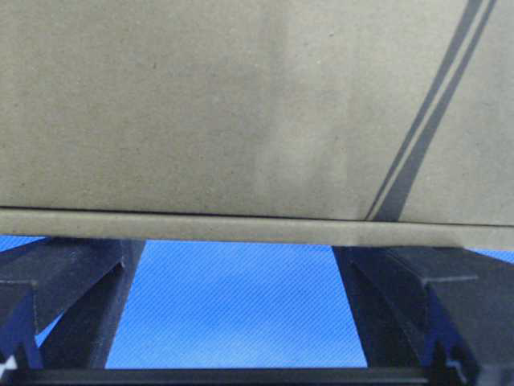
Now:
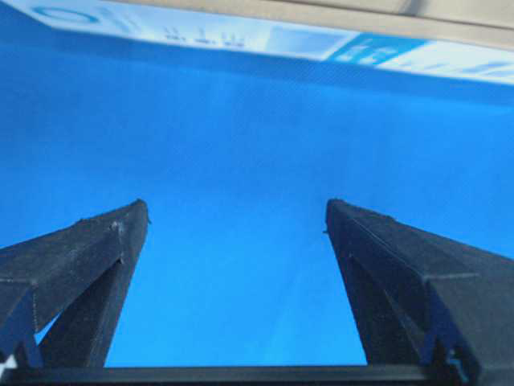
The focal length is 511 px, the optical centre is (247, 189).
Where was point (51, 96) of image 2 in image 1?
out of view
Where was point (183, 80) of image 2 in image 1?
hidden
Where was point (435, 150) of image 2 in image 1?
hidden
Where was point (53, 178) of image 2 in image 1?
out of view
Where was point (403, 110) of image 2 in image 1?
hidden
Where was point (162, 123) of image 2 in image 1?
hidden
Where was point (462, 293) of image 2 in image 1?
on the gripper
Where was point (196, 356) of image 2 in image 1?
out of view
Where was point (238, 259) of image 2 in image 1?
out of view
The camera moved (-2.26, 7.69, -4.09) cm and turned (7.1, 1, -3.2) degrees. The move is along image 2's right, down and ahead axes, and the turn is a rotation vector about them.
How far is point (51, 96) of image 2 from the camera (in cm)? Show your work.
Same point in image 1: out of view, so can't triangulate
Estimated depth ~ 22.6 cm
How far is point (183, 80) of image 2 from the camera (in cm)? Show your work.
Same point in image 1: hidden, so can't triangulate
Estimated depth ~ 22.4 cm
